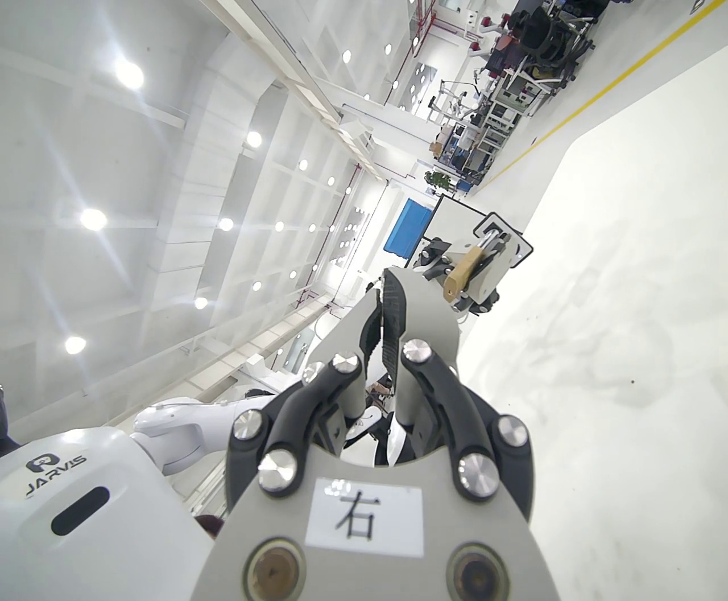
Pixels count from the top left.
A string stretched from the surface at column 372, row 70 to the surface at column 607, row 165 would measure 5.99m.
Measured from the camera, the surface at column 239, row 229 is 3.99m away.
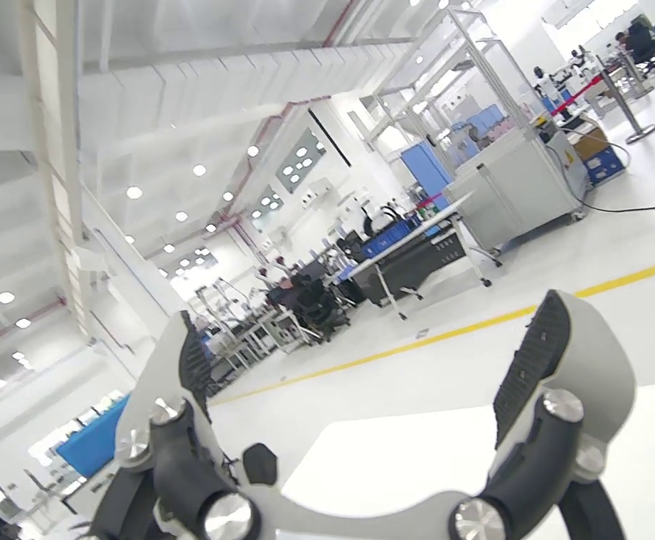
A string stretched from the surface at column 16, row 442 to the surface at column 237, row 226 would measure 4.56m.
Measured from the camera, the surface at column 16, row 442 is 4.34m away.
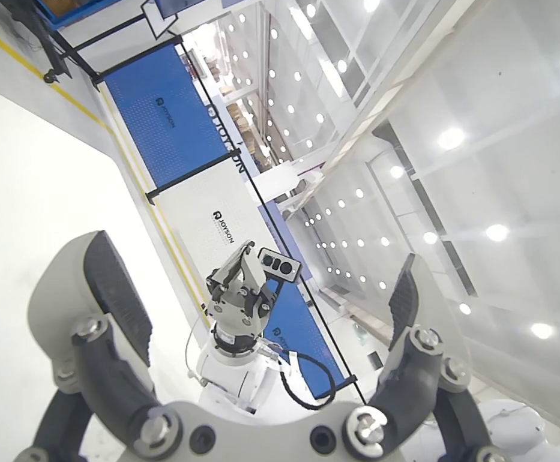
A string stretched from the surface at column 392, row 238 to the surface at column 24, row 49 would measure 8.28m.
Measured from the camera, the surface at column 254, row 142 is 8.03m away.
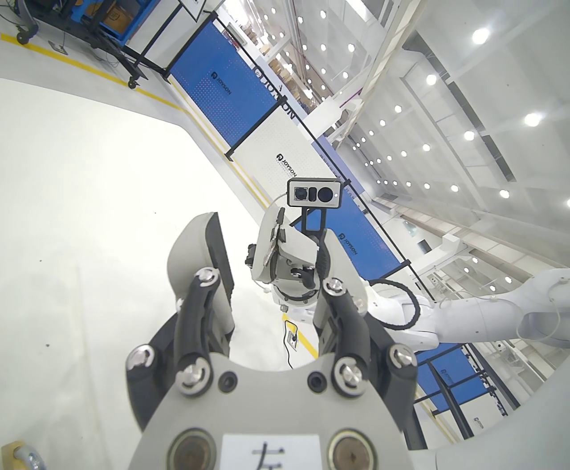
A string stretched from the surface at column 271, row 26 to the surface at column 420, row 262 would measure 7.63m.
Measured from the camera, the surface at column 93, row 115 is 0.36m away.
